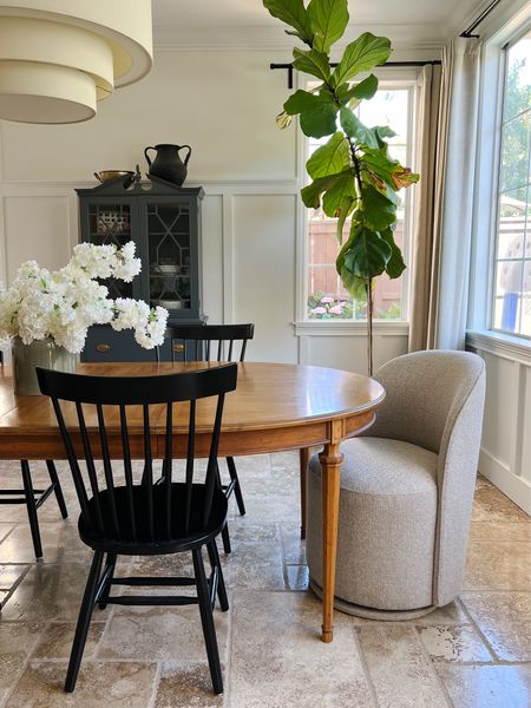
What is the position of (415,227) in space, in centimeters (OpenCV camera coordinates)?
(102, -86, 395)

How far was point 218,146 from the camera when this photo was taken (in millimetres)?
4145

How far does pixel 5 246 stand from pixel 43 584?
9.30 feet

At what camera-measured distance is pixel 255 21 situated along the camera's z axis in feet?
12.6

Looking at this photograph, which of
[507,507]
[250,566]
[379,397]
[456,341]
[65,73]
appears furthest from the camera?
[456,341]

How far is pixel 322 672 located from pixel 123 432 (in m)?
0.95

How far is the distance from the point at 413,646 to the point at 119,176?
3210 millimetres

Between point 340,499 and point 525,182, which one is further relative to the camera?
point 525,182

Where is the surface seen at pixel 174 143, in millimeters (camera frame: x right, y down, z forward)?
(-649, -1496, 4137)

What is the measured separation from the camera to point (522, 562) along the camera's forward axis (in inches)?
96.4

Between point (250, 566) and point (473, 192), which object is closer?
point (250, 566)

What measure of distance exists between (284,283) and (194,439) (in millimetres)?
2796

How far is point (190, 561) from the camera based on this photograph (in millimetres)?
2449

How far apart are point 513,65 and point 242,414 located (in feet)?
9.38

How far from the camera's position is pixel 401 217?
4305 millimetres

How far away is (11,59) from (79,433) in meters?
0.98

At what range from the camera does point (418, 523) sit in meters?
1.96

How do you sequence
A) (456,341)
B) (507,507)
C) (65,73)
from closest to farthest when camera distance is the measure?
(65,73) < (507,507) < (456,341)

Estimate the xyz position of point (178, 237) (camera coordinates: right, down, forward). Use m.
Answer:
(-0.58, -0.78, 3.92)

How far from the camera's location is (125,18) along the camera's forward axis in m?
1.39

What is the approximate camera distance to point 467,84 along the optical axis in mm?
3486

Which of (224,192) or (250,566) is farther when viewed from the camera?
(224,192)

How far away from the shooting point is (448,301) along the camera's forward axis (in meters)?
3.63
